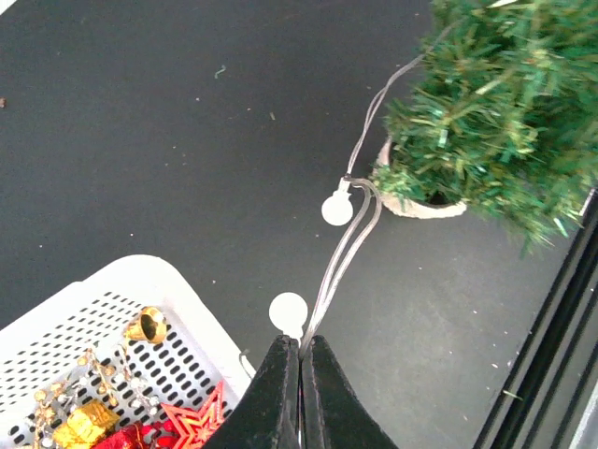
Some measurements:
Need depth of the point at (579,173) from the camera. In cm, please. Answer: 21.3 cm
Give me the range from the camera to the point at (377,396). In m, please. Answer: 0.391 m
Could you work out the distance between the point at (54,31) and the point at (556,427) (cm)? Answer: 72.5 cm
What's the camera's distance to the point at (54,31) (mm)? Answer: 414 mm
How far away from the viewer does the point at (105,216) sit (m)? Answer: 0.387 m
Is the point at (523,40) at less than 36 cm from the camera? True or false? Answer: true
